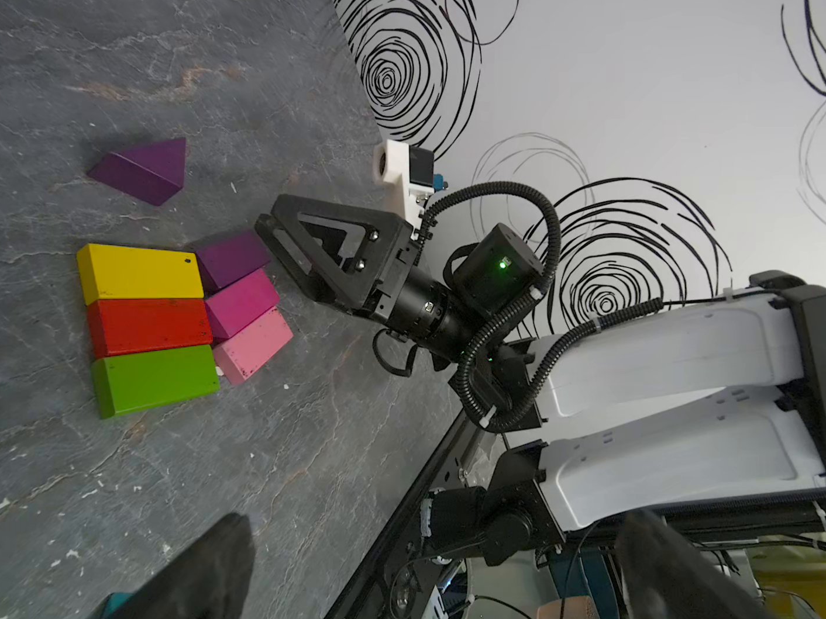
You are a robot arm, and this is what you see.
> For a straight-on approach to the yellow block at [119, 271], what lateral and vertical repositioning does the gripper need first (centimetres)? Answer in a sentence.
Move 18.0 cm to the left and 0.3 cm up to align with the yellow block at [119, 271].
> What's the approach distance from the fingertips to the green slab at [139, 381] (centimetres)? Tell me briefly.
The green slab at [139, 381]: 11.4 cm.
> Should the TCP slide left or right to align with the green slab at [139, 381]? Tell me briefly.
Going by the photo, left.
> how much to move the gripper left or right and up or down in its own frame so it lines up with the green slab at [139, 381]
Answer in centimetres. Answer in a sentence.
It's 16.3 cm to the left and 4.5 cm down in the gripper's frame.
